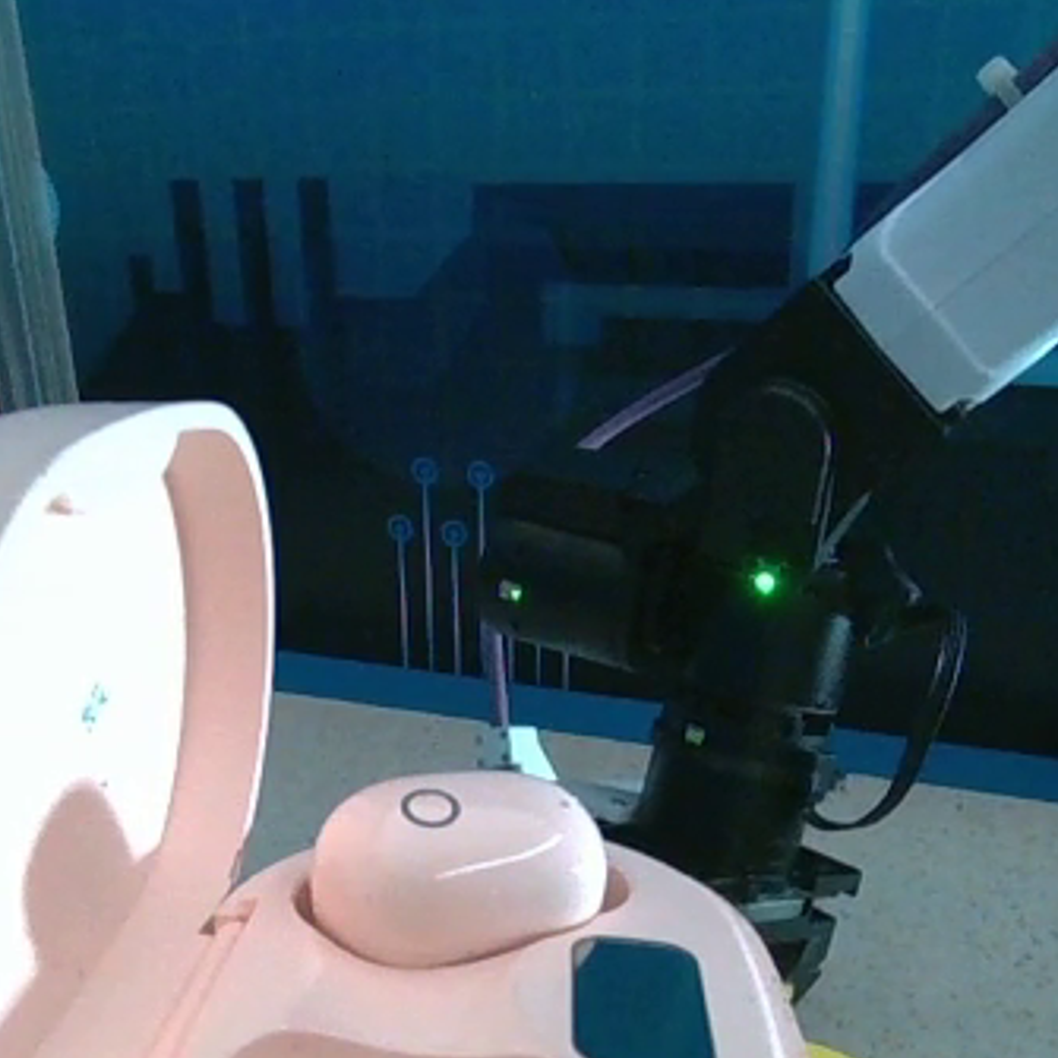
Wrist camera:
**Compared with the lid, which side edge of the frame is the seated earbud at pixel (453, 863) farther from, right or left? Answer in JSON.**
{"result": "left"}

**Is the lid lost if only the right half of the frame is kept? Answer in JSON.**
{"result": "yes"}

